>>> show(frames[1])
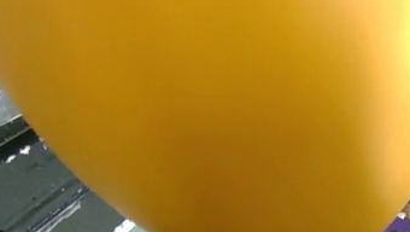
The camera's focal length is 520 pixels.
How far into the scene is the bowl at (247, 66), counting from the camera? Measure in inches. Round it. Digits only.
3
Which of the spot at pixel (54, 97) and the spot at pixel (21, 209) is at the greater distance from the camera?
spot at pixel (21, 209)
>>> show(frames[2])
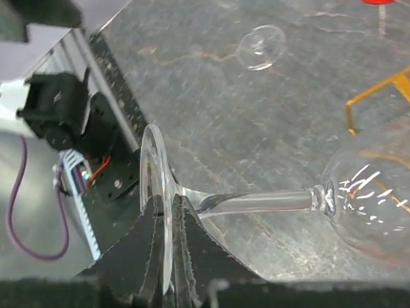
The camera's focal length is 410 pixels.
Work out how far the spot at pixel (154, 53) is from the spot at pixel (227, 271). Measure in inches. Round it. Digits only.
24
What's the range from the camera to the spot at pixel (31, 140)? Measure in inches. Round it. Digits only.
28
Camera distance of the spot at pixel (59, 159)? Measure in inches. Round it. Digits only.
26
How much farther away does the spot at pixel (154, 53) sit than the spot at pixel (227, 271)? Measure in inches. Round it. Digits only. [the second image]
22
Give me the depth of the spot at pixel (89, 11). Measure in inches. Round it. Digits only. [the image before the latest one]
3
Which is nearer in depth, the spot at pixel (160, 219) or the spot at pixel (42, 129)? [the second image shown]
spot at pixel (160, 219)
